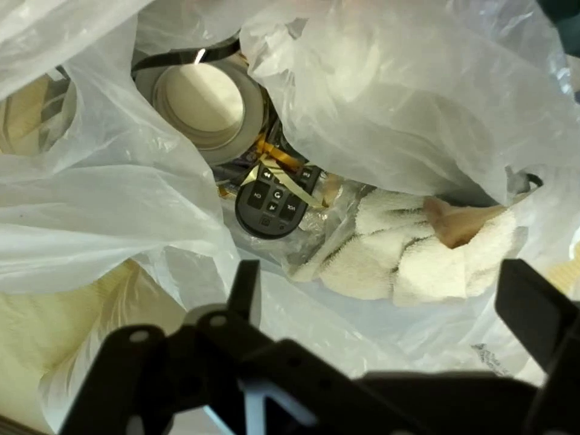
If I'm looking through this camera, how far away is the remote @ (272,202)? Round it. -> about 32 cm
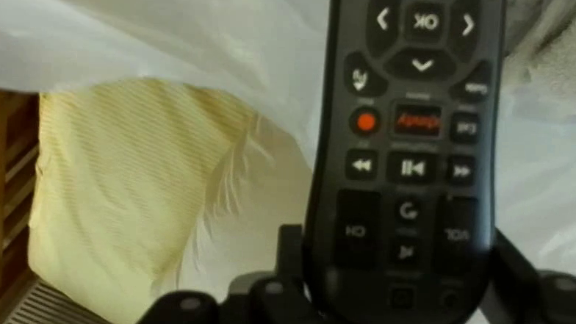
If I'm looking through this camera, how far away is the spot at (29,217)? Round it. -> about 91 cm
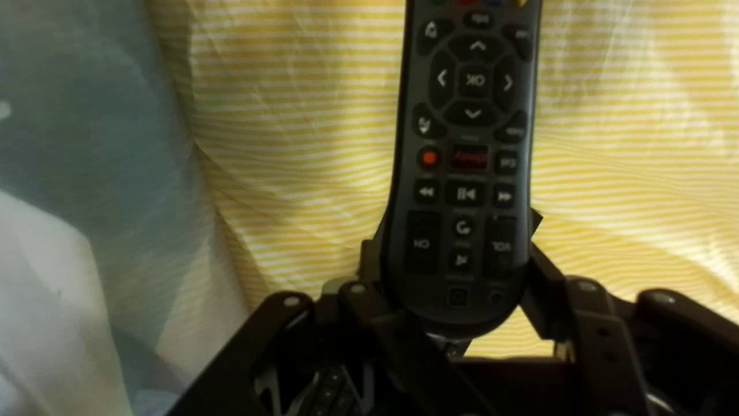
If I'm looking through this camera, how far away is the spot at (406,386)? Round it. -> about 8 cm
